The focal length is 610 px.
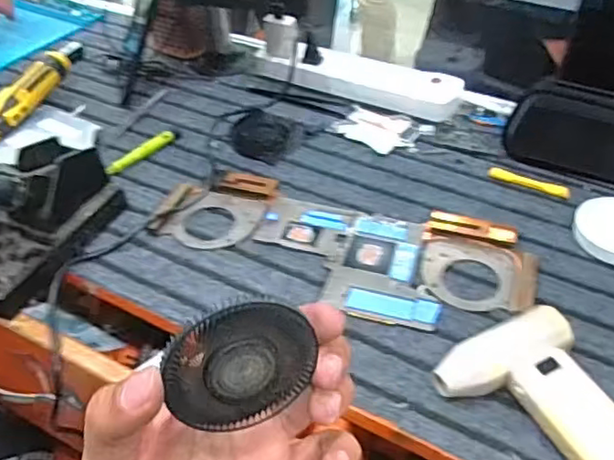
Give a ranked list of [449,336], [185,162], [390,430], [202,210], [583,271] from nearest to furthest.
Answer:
1. [390,430]
2. [449,336]
3. [583,271]
4. [202,210]
5. [185,162]

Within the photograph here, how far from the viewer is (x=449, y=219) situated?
574 millimetres

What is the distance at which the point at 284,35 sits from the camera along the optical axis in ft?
2.542

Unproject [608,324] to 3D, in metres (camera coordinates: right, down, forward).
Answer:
(0.245, 0.077, 0.486)

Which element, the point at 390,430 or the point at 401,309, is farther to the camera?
the point at 401,309

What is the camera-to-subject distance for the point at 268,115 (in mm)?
715

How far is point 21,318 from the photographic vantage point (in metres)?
0.515

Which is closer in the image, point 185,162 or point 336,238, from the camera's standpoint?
point 336,238

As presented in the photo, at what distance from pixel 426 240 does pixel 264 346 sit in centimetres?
35.1

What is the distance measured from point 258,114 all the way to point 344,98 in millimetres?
113

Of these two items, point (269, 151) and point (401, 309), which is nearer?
point (401, 309)

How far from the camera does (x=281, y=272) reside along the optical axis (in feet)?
1.773

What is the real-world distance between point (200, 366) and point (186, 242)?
1.177 ft

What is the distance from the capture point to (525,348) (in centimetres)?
43.7

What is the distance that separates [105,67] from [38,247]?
357 mm

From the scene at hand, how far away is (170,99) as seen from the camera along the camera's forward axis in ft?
2.506

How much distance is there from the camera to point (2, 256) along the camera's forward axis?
55.2cm

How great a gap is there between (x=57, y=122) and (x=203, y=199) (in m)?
0.231

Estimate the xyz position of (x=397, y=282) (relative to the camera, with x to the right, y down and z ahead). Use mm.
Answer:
(78, 45, 521)

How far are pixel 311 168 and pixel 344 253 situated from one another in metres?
0.140

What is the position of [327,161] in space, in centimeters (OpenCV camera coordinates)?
(2.2, -7.5, 66.3)

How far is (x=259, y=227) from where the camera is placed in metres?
0.583

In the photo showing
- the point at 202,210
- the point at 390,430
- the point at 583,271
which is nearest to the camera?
the point at 390,430
